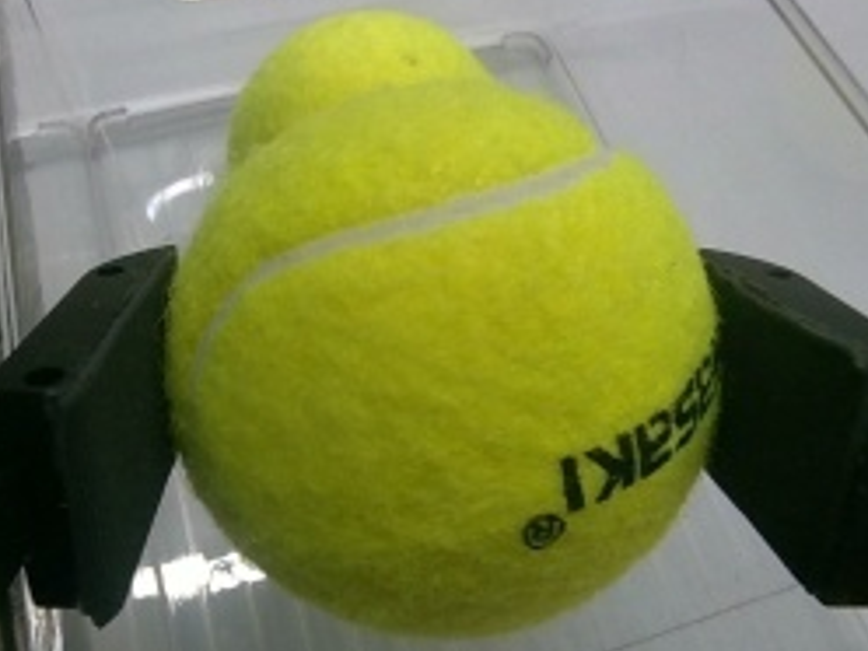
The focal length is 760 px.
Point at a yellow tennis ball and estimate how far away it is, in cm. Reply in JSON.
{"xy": [439, 341], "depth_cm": 7.7}
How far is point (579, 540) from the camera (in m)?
0.084
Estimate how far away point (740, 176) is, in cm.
22.9
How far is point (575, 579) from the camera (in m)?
0.088
